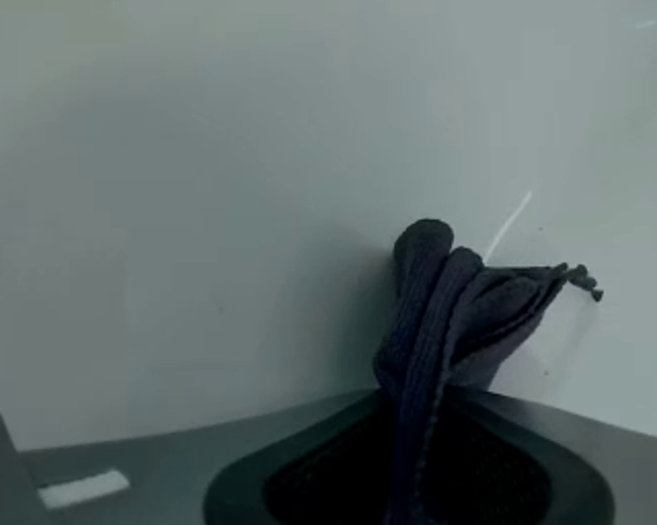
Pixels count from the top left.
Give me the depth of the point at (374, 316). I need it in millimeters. ~111 mm
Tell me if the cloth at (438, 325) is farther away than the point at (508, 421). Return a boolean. true
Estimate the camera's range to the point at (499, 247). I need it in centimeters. ~11.7 cm
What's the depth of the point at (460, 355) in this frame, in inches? ~3.7 in
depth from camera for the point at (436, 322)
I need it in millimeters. ~94 mm
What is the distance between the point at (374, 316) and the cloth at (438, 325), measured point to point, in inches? ~1.0 in
